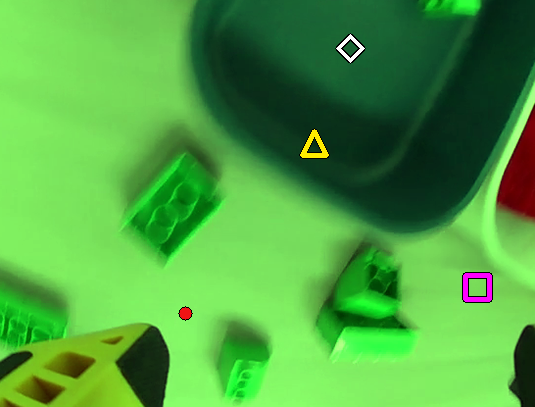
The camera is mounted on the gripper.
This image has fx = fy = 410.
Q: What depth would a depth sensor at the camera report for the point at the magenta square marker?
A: 30.8 cm
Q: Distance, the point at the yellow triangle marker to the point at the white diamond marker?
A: 5.8 cm
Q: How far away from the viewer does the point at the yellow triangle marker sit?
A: 22.9 cm
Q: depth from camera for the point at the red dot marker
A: 23.9 cm
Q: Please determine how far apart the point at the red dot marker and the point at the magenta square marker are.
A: 23.4 cm
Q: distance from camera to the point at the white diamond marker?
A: 21.8 cm
